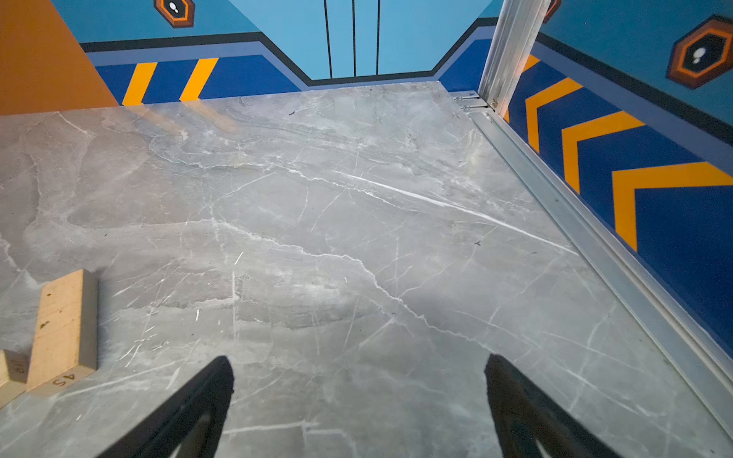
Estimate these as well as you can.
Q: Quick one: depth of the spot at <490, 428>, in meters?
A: 0.140 meters
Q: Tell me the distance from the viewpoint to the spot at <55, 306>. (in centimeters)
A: 17.5 centimeters
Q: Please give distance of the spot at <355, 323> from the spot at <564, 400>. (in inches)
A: 5.1 inches
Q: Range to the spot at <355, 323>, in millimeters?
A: 178 millimeters
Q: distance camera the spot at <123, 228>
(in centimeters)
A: 23.5 centimeters
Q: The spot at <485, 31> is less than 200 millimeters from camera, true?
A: no
